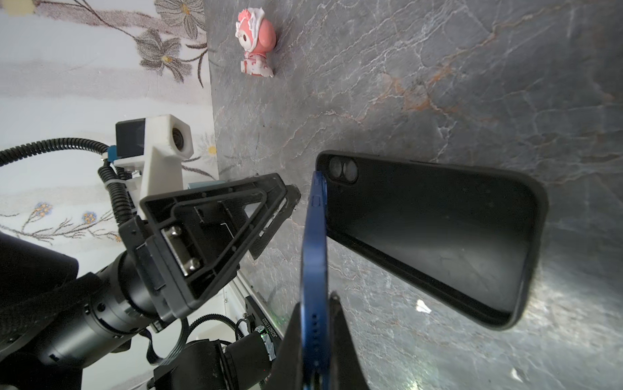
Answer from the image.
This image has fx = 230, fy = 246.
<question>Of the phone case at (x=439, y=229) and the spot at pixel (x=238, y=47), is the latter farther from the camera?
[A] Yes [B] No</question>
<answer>[A]</answer>
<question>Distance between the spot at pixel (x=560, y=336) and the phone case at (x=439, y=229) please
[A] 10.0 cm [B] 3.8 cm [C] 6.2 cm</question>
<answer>[C]</answer>
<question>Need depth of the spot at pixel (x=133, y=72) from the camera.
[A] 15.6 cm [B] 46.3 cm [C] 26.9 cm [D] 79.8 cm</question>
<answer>[B]</answer>
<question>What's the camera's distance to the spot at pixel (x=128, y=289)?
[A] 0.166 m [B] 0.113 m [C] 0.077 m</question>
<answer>[A]</answer>
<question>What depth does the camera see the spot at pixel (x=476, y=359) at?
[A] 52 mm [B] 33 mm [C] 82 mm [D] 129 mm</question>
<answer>[D]</answer>
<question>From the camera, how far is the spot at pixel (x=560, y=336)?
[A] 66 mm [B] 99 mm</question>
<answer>[B]</answer>
